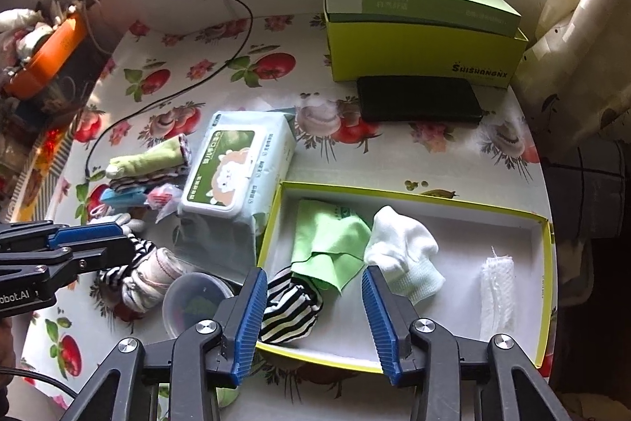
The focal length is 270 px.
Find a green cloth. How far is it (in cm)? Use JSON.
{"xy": [331, 237], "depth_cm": 23.7}
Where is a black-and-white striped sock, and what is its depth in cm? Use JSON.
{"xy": [294, 303], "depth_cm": 21.5}
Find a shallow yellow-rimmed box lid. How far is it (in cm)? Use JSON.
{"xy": [467, 231], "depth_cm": 24.6}
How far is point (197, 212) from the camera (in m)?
0.23
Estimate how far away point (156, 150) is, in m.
0.29
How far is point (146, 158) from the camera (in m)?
0.28
